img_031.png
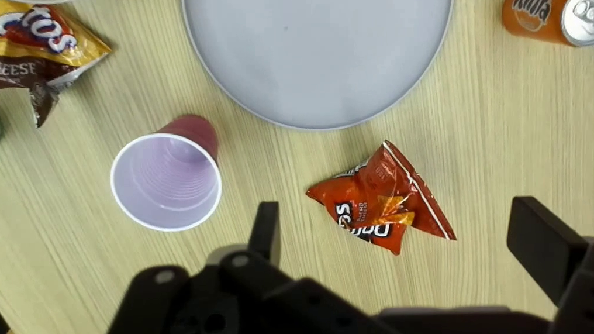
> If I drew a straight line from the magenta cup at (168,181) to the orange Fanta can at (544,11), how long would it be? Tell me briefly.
About 37.9 cm apart.
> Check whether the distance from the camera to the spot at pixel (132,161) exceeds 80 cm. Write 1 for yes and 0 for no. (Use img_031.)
0
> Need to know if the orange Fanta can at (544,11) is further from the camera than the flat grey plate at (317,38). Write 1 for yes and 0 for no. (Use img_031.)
0
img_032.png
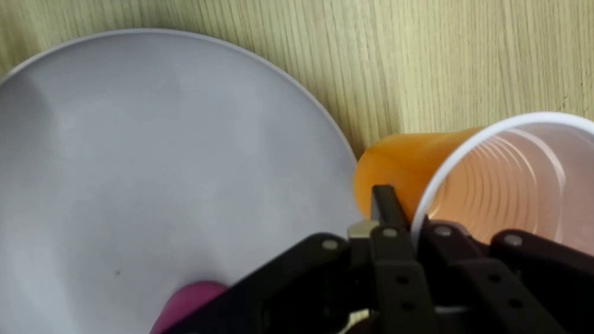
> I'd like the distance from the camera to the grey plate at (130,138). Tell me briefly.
About 27.3 cm.
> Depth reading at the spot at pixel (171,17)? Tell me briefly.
About 26.1 cm from the camera.
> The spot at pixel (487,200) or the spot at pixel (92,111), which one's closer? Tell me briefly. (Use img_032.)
The spot at pixel (487,200) is closest.
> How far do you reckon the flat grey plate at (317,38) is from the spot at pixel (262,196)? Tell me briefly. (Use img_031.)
They're about 19.0 cm apart.
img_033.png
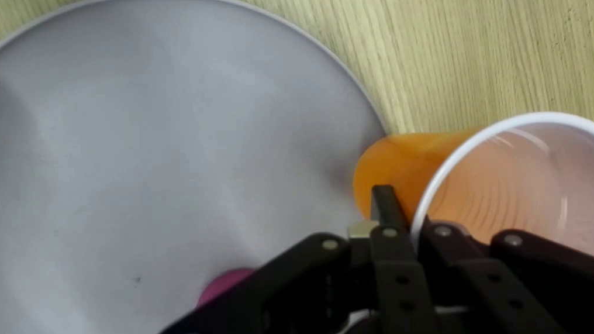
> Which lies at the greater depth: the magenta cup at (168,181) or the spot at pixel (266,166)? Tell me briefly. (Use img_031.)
The spot at pixel (266,166) lies farther out.
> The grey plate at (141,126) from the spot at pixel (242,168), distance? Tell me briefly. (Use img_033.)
Looks like 6.0 cm.
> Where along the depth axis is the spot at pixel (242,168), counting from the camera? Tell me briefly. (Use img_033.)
The camera is 25.8 cm from the spot at pixel (242,168).
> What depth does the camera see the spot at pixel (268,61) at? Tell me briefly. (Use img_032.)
Around 26.0 cm.
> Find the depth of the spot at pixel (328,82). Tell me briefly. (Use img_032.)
The camera is 27.7 cm from the spot at pixel (328,82).
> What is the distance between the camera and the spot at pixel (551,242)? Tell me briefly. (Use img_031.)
Close to 13.0 cm.
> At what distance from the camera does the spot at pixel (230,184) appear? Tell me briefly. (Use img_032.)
Somewhere near 28.5 cm.
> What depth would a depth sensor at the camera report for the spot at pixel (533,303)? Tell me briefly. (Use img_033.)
Close to 8.8 cm.
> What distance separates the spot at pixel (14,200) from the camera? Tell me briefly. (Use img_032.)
About 27.4 cm from the camera.
